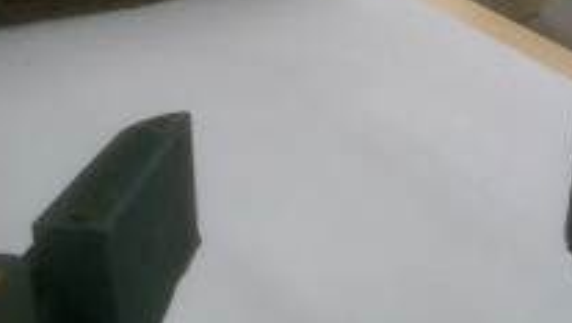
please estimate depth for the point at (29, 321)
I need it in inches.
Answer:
Close to 2.4 inches.
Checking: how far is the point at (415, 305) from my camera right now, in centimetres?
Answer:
Depth: 26.5 centimetres.
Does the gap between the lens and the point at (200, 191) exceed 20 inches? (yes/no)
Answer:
no
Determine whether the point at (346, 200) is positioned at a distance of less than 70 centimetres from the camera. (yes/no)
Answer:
yes
